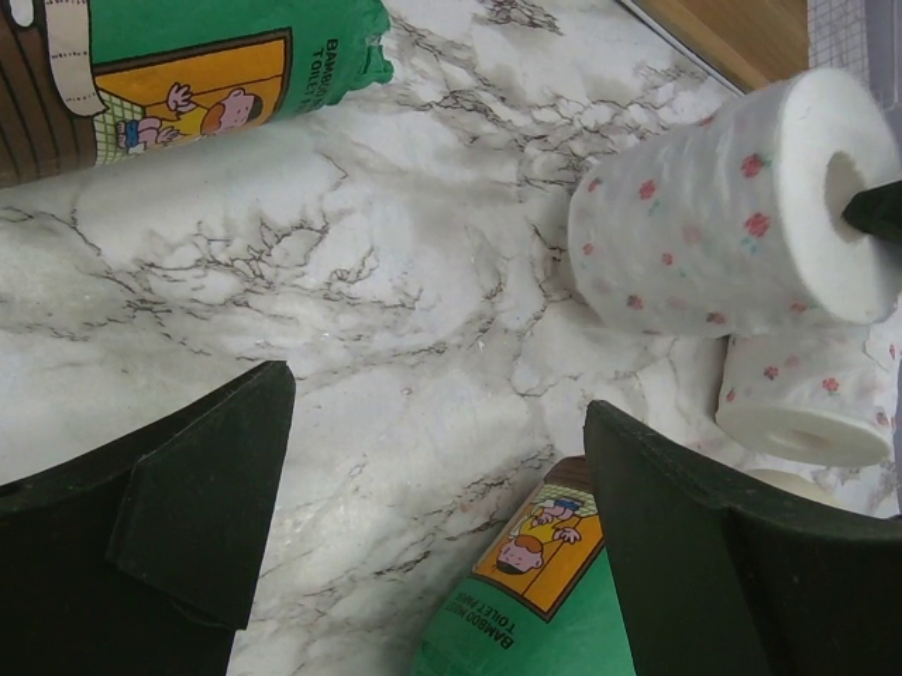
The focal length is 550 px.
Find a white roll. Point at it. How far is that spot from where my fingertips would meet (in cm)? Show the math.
Where the fingertips would meet: at (431, 414), depth ≈ 14.9 cm
White roll: at (709, 231), depth ≈ 22.5 cm
Ahead = object depth - fingertip depth = 22.5 - 14.9 = 7.6 cm
Right of the fingertips ≈ 11.1 cm
Down from the fingertips ≈ -6.5 cm
Total distance = √(ahead² + right² + down²) = √(7.6² + 11.1² + (-6.5)²) = 14.9 cm
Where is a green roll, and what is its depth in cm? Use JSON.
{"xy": [110, 80], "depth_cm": 13.5}
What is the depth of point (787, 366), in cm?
36.7
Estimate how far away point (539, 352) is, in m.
0.320
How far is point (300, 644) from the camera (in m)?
0.229
